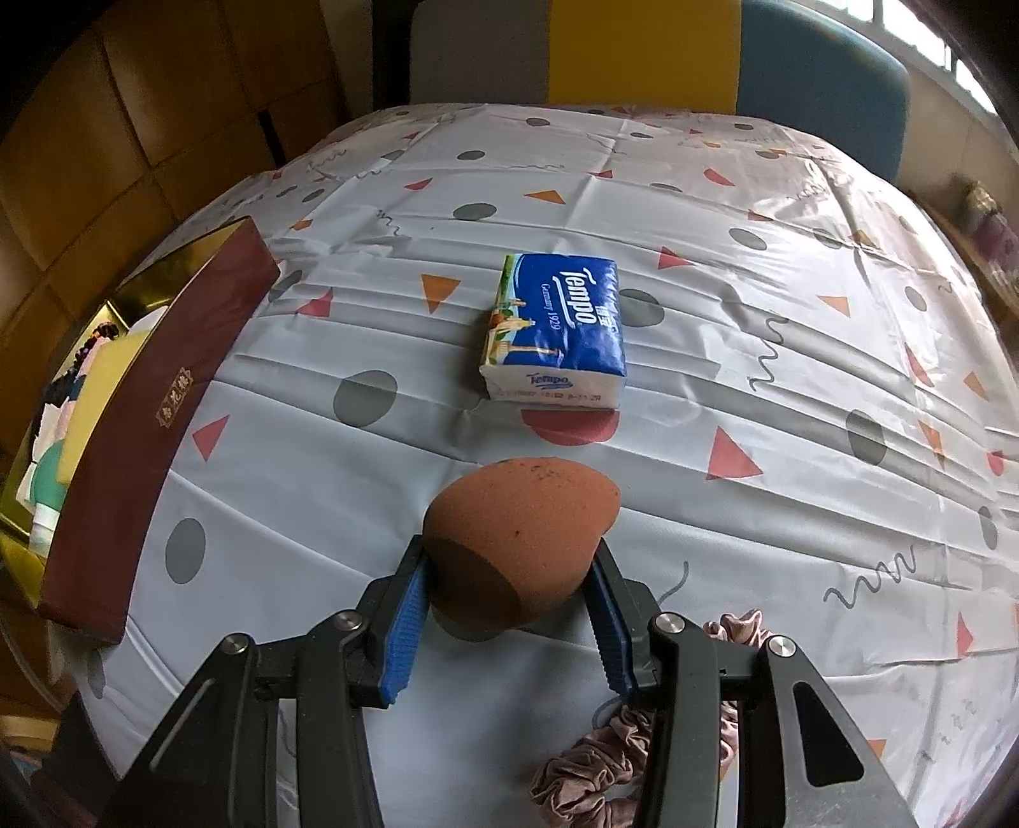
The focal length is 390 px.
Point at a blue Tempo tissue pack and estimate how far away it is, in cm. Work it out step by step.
Position in the image: (557, 328)
Edge pixels: (489, 323), (622, 336)
Apparent span = sqrt((622 - 489)**2 + (336 - 323)**2) = 134 px
Actual span ~ 5.1 cm
Distance = focal length * actual span / apparent span = 390 * 5.1 / 134 = 14.8 cm
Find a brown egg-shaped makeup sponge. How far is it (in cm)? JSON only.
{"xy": [517, 541], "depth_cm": 9.4}
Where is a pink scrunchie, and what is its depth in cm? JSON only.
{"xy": [605, 764], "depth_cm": 7.5}
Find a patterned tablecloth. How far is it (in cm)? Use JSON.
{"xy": [764, 319], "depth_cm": 17.2}
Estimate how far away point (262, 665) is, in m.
0.063
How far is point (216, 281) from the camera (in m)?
0.168
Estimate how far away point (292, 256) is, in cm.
24.2
